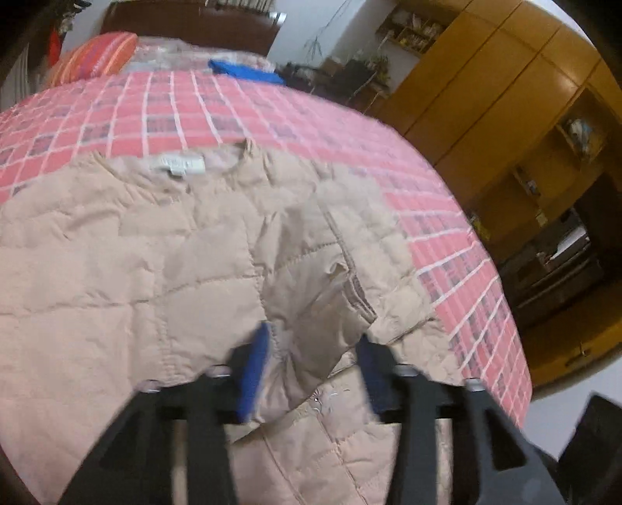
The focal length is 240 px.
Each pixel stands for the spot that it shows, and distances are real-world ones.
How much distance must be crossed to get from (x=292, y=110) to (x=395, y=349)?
0.445 meters

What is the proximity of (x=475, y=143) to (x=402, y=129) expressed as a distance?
619 millimetres

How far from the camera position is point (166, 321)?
0.135m

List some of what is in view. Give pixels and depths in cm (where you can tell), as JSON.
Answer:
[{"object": "orange striped pillow", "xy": [97, 58]}, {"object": "bed stand wooden cupboards", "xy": [505, 97]}, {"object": "white label", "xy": [179, 165], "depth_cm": 20.3}]

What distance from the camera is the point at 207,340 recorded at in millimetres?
142

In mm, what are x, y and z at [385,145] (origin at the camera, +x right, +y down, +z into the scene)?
(190, -299, 533)

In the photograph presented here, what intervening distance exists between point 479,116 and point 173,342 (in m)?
1.824

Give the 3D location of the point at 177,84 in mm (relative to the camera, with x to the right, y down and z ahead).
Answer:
(-247, -332, 297)

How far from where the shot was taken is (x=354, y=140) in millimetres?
446

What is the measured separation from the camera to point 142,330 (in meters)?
0.123

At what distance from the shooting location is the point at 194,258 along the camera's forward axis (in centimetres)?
16.7

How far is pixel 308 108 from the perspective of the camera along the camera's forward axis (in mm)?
449

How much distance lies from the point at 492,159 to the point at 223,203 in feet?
5.300

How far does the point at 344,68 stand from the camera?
5.760 feet

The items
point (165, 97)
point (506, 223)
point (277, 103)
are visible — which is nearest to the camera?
point (165, 97)

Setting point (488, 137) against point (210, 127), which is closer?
point (210, 127)

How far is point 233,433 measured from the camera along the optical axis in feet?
0.343

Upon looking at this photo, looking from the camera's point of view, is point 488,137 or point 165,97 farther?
point 488,137
